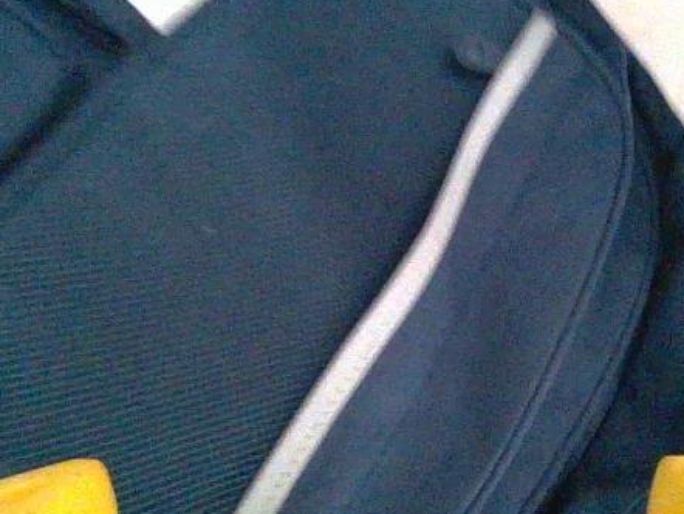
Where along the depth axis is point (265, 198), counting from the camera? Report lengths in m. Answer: ~0.18 m
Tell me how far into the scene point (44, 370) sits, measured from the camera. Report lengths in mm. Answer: ~151 mm
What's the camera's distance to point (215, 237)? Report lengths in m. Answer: ~0.17 m
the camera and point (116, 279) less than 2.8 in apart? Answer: no
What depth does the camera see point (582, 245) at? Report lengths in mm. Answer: ~209 mm
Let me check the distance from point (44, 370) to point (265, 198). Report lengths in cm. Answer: ~7 cm
